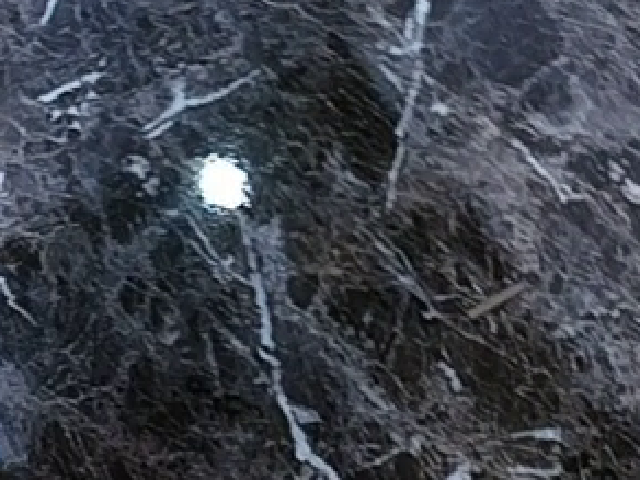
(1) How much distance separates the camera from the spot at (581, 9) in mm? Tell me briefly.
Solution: Measured from the camera, the spot at (581, 9) is 393 millimeters away.
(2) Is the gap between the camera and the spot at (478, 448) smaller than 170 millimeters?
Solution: no
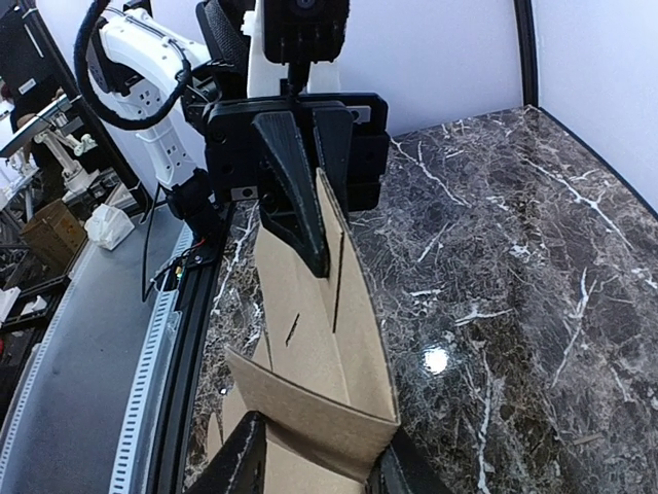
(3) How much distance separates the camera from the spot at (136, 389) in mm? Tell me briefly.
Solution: Measured from the camera, the spot at (136, 389) is 454 millimeters away.
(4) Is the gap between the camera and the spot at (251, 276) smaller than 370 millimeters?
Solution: no
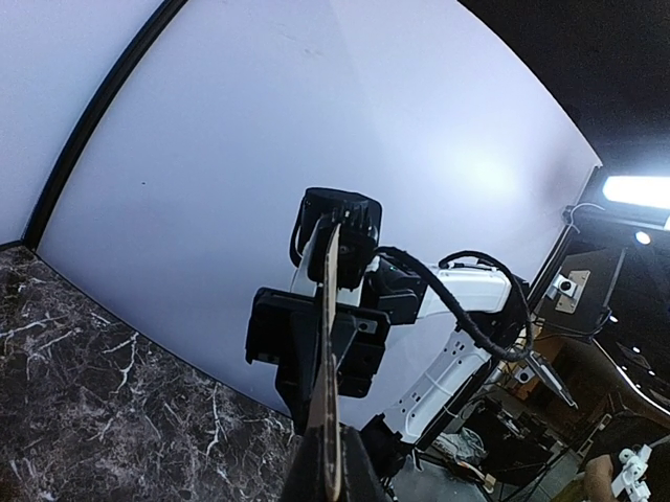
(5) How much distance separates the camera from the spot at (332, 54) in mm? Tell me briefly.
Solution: Measured from the camera, the spot at (332, 54) is 623 millimeters away.
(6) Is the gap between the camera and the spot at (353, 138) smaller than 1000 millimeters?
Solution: yes
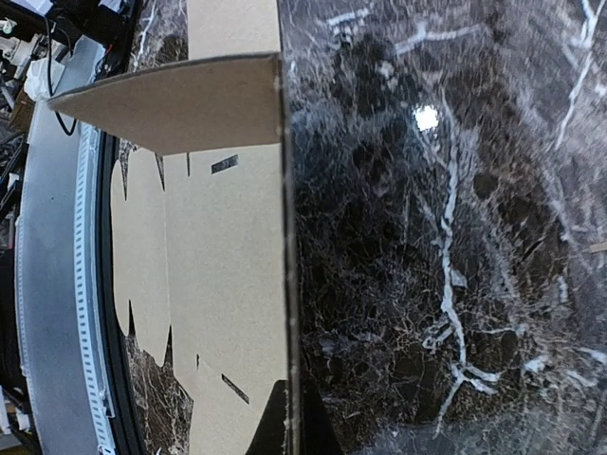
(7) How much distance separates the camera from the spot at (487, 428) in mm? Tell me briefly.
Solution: Measured from the camera, the spot at (487, 428) is 151 millimeters away.
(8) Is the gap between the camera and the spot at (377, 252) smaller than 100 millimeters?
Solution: no
